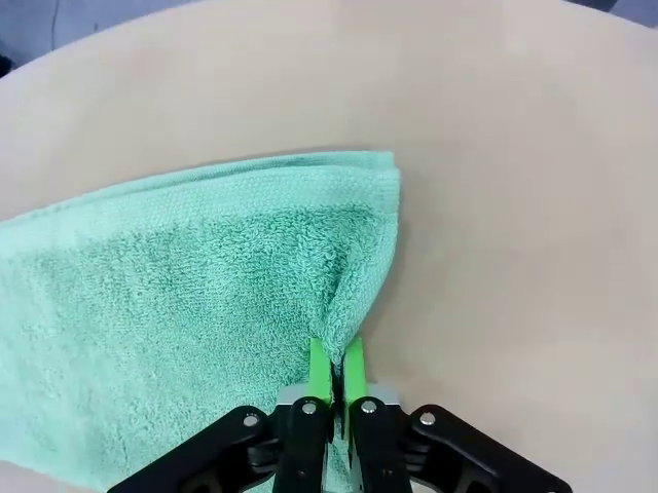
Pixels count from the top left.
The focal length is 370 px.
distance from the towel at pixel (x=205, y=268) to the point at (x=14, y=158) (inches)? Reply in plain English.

The actual distance between the towel at pixel (x=205, y=268) and the point at (x=14, y=158) is close to 6.2 in.

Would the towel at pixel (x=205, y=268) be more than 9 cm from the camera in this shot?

yes

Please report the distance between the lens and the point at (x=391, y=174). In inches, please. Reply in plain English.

From the viewpoint of this photo, the point at (x=391, y=174) is 5.1 in away.

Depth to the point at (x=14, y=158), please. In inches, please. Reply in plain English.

The range from the camera to the point at (x=14, y=158) is 6.4 in.

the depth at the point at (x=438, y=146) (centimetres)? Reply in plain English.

The point at (x=438, y=146) sits 14.7 cm from the camera.

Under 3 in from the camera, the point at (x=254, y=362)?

no

